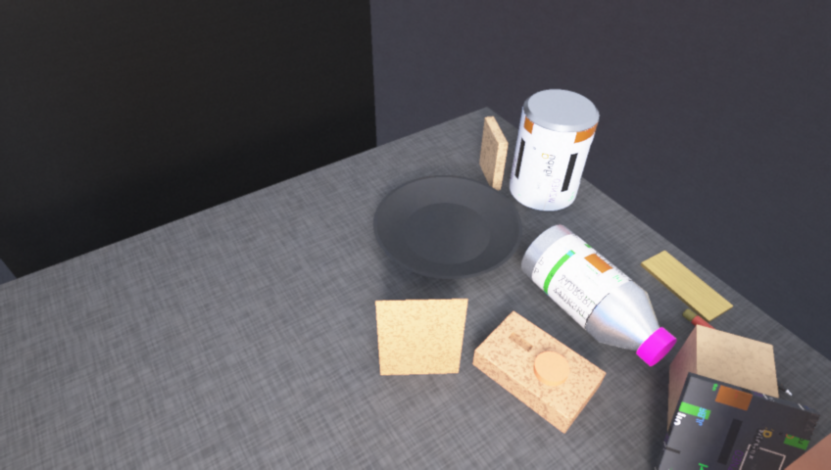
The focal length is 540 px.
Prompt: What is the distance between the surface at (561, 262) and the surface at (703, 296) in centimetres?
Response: 15.1

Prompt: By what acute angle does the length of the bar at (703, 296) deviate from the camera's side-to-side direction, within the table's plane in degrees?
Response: 60

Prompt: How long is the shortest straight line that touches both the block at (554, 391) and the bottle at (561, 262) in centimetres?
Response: 2.5

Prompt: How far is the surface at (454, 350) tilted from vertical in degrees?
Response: 0

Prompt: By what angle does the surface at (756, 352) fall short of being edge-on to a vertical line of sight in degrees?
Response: 90

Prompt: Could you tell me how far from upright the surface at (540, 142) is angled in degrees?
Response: 0

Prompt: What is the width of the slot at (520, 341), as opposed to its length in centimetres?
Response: 0.8

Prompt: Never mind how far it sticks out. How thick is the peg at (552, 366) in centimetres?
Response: 2.7

